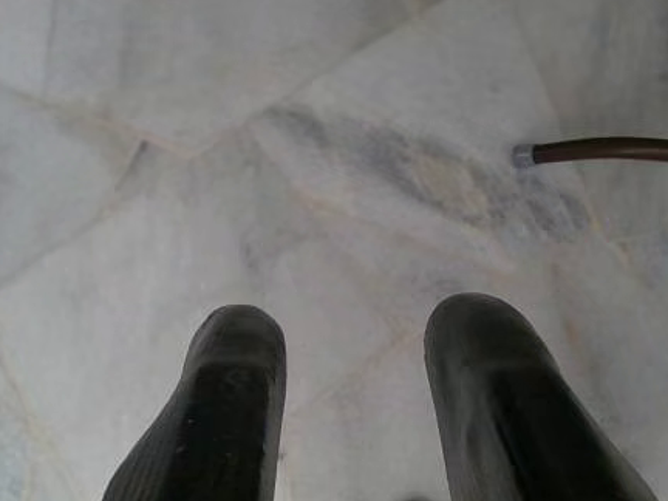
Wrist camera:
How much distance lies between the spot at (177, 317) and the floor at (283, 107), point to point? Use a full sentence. The segment joining the spot at (177, 317) and the floor at (283, 107) has a length of 27.3 centimeters.
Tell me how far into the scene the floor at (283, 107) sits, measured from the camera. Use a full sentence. The estimated depth of the floor at (283, 107) from the camera is 75.1 centimeters.
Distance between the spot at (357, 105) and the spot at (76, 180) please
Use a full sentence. As the crow flies, the spot at (357, 105) to the spot at (76, 180) is 34.0 centimeters.
